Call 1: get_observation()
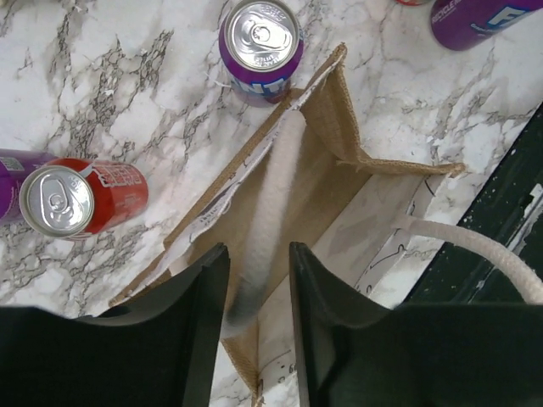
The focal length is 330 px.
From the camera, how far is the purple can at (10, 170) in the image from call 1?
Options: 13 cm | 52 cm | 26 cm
26 cm
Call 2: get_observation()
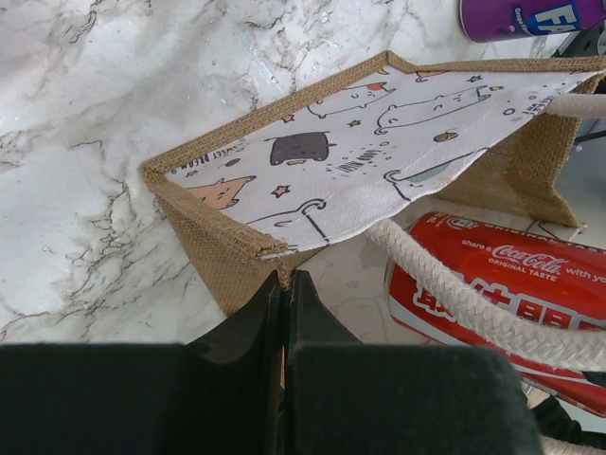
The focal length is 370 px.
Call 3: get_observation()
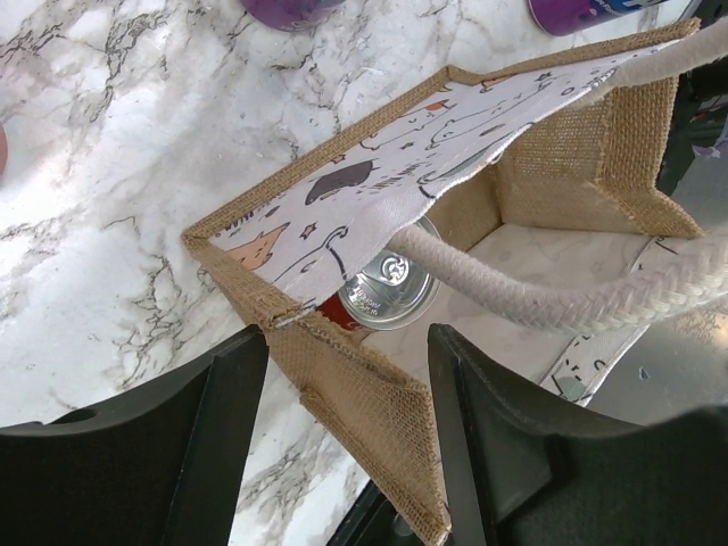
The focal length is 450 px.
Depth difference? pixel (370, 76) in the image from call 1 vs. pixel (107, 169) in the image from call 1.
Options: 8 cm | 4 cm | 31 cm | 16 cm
8 cm
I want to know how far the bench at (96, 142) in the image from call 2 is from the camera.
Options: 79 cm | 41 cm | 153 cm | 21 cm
21 cm
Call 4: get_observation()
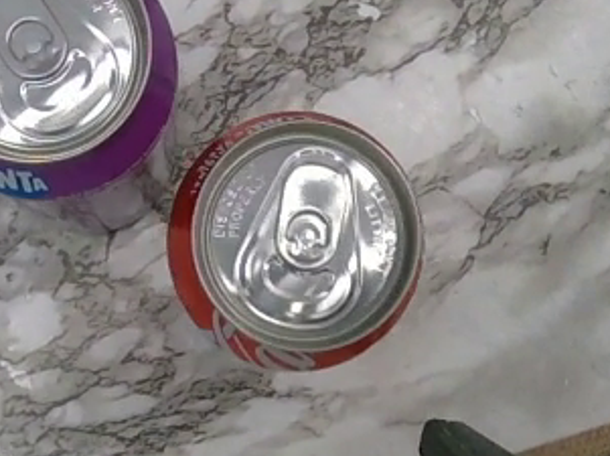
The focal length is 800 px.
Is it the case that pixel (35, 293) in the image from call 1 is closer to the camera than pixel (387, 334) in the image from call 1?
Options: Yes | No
No
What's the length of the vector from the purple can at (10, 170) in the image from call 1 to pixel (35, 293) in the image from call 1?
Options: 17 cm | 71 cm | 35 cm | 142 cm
17 cm
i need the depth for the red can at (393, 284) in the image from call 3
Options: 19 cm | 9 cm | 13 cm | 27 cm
19 cm
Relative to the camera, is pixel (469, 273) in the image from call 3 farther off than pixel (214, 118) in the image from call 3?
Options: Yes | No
No
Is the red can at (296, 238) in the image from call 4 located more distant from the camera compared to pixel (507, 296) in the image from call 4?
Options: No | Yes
No
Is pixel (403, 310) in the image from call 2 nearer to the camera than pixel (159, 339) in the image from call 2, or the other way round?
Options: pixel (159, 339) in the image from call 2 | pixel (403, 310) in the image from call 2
pixel (403, 310) in the image from call 2
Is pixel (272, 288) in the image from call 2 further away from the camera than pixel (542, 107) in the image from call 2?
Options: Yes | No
No
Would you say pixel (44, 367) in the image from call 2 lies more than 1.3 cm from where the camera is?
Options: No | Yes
Yes
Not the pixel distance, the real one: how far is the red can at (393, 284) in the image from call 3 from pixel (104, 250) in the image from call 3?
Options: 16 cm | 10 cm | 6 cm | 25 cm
16 cm
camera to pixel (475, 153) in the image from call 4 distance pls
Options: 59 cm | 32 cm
32 cm
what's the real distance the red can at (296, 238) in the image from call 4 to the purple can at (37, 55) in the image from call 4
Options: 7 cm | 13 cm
7 cm
